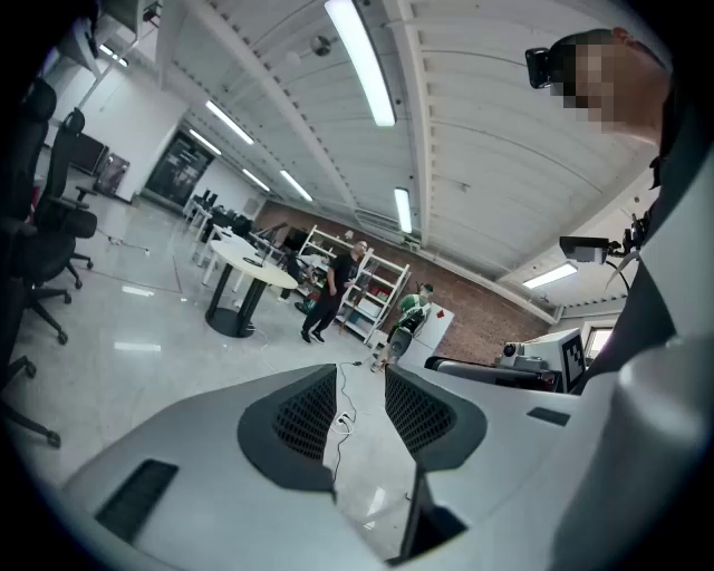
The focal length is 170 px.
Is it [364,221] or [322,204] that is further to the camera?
[322,204]

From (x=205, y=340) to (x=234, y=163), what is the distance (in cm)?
610.7

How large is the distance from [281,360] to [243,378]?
516 millimetres

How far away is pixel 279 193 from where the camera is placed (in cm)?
521.9

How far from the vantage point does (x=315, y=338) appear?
99.88 inches

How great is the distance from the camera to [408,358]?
10.523 feet

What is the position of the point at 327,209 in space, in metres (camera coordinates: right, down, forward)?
(-1.081, -2.567, 5.441)

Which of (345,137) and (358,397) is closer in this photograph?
(358,397)

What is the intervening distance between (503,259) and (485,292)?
3.572 feet

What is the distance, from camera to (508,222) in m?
1.853

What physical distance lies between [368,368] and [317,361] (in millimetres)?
957

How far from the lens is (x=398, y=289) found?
3.962 m

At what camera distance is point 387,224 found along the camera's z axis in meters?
3.837

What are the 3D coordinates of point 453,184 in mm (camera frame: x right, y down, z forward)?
(1271, -1342, 1909)

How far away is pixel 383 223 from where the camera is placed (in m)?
3.891

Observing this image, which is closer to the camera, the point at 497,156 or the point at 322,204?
the point at 497,156

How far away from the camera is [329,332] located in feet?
10.296
